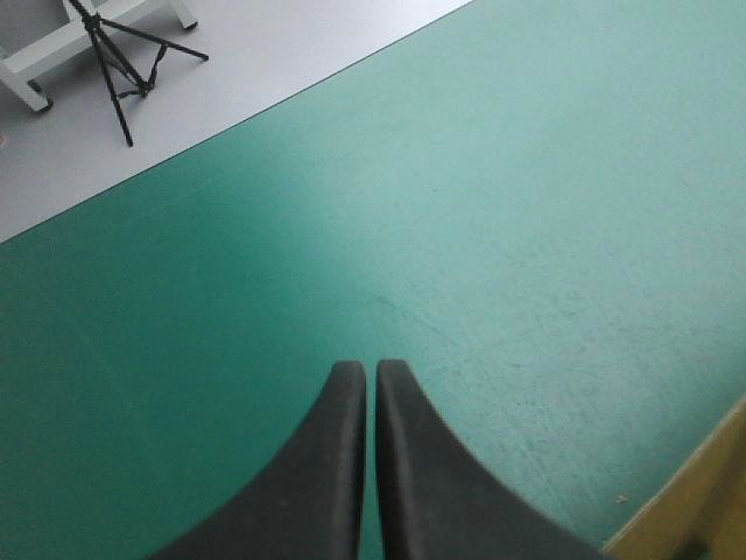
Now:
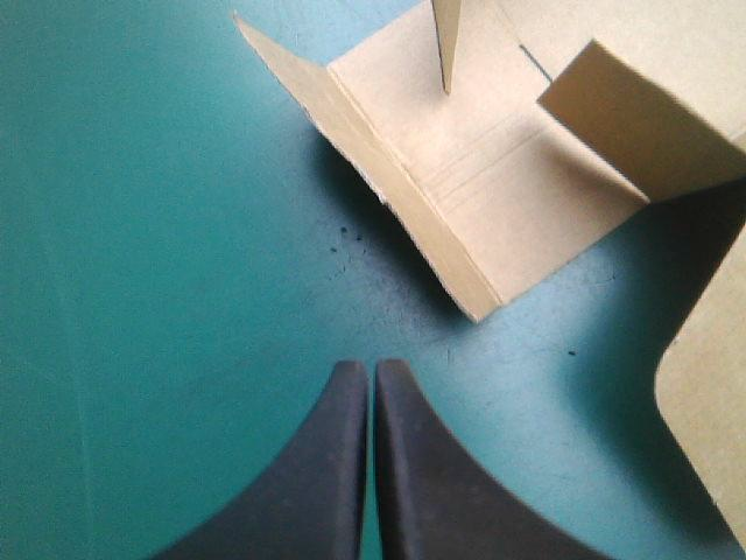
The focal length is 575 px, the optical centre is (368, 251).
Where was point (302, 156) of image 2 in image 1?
hidden
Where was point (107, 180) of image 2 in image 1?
hidden
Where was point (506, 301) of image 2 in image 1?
out of view
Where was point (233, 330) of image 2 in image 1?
out of view
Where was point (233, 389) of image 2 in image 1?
out of view
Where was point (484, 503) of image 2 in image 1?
on the gripper
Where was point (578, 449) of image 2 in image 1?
out of view
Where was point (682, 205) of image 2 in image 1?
out of view
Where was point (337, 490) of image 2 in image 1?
on the gripper
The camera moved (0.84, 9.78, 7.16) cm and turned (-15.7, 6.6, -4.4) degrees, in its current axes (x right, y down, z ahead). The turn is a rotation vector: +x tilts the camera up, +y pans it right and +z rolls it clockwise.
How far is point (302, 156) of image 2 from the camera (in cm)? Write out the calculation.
In image 1: hidden, so can't triangulate
Depth ≈ 34.8 cm
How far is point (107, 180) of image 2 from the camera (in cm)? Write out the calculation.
In image 1: hidden, so can't triangulate
Depth ≈ 35.7 cm
